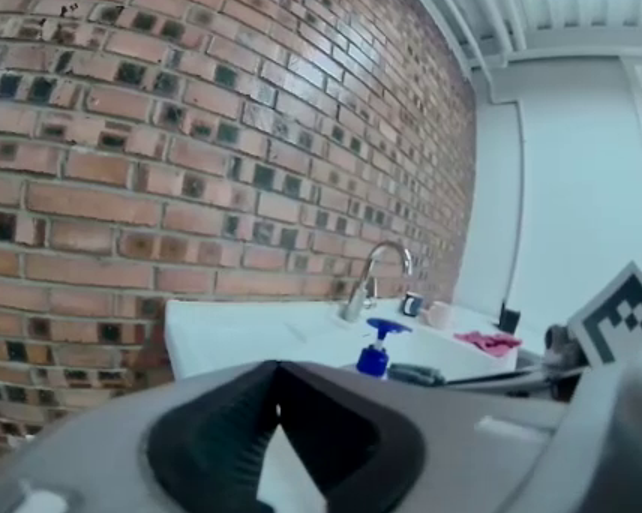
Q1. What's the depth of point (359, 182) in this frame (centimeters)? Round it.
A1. About 67 centimeters from the camera.

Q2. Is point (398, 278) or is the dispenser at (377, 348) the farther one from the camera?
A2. I'd go with point (398, 278).

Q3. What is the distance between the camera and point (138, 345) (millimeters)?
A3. That's 336 millimeters.

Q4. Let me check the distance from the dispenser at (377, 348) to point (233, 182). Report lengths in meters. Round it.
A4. ~0.38 meters

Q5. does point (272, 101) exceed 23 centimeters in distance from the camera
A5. Yes

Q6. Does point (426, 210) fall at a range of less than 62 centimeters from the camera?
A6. No

